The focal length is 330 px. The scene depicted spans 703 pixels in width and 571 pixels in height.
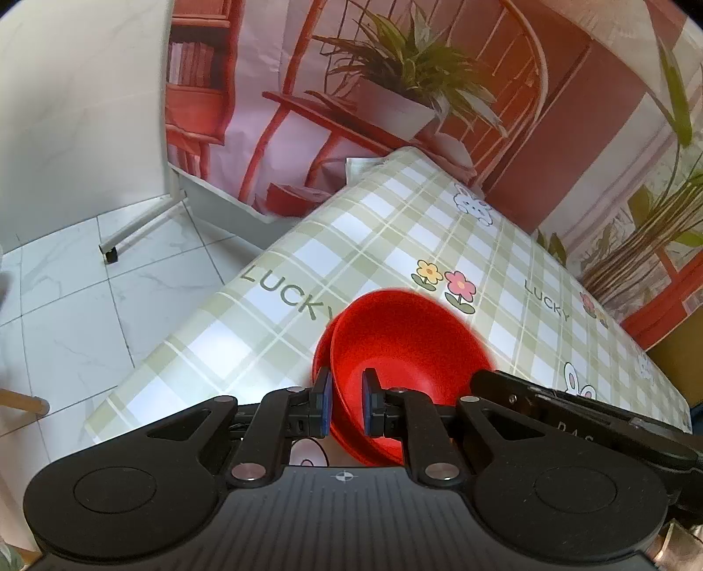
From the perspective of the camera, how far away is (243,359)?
204mm

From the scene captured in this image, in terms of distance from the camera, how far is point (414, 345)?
0.693ft

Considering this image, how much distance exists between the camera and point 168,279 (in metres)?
0.745

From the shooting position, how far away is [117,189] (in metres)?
0.756

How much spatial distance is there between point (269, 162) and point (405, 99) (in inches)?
11.25

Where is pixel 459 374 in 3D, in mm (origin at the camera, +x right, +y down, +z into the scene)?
(73, 56, 200)

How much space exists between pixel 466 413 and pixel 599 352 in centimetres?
43.3

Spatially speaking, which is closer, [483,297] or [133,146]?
[483,297]

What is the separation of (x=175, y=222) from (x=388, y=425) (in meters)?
0.941

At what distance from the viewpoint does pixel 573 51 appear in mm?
271

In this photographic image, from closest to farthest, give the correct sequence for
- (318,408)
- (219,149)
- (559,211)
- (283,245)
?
1. (318,408)
2. (283,245)
3. (559,211)
4. (219,149)

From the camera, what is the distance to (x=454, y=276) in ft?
1.095

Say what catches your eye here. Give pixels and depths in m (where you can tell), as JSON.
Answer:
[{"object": "checked tablecloth", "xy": [374, 229], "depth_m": 0.334}, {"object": "stand leg", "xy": [132, 229], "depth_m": 0.720}, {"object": "outer bowl", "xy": [320, 352]}, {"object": "inner bowl", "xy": [409, 343], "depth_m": 0.211}]

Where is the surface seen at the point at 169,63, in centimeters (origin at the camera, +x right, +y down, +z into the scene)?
(-37.4, -47.5, 49.9)

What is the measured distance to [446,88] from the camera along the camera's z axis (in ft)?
1.378

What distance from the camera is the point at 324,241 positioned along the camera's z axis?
0.974 ft

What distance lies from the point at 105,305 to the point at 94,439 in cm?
65.3

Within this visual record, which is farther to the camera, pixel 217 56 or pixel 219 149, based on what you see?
pixel 219 149
